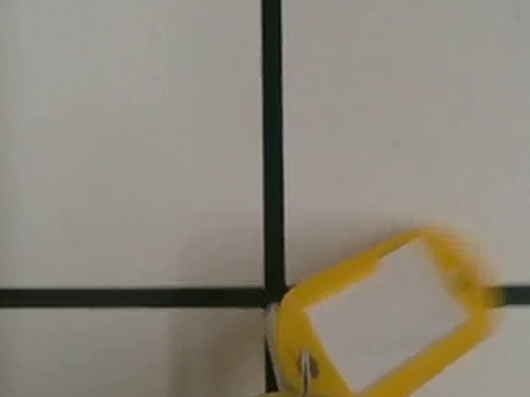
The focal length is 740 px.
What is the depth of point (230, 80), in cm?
13.7
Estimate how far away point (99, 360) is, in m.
0.136
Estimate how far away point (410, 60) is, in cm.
13.5
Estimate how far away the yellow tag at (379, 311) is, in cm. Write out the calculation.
Real span ≈ 2.6 cm
Opposite edges: (353, 258), (417, 388)
Span in the image = √((417 - 353)² + (388 - 258)²) = 145 px
Distance = focal length · real span / span in the image = 740 · 2.6 / 145 = 13.3 cm
